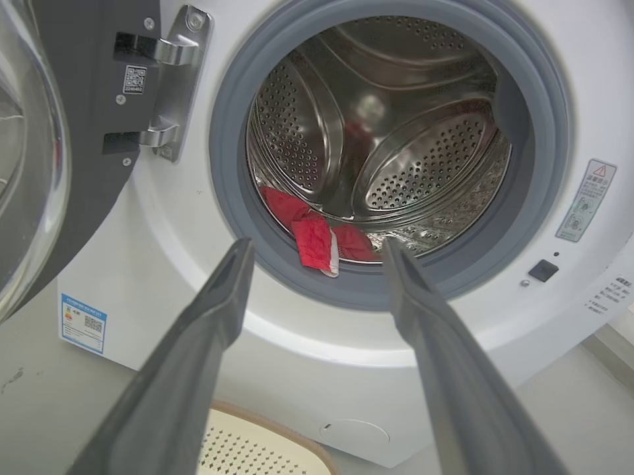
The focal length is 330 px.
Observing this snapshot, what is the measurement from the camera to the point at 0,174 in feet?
0.653

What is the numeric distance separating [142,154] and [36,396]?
0.416m

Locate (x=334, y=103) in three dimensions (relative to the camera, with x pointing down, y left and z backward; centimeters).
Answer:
(-26.7, -3.4, -64.6)

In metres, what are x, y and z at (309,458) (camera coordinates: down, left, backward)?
(0.298, 0.010, -0.443)

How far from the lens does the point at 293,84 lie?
64.0cm

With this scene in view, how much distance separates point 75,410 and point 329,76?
0.694 meters

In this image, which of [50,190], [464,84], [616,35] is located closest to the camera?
[50,190]

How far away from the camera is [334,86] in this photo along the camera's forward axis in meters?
0.627

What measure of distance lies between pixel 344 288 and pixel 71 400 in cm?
44.7

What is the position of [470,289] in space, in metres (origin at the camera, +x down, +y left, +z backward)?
(0.060, -0.176, -0.373)

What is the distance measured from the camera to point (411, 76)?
61.1 cm

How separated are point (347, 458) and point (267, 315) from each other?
1.139ft

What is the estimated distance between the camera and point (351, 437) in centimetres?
54.6

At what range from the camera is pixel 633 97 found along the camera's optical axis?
0.249 metres

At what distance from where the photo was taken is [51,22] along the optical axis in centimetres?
17.7

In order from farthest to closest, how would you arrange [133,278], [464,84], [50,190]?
[464,84]
[133,278]
[50,190]

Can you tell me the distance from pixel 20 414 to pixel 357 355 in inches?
18.75

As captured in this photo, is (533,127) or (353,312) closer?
(533,127)

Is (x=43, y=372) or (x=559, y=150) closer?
(x=559, y=150)

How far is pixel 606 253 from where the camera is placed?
314 millimetres

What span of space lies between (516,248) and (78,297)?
0.557 m

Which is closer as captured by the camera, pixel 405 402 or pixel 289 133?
pixel 405 402

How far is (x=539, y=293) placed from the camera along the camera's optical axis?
363 millimetres
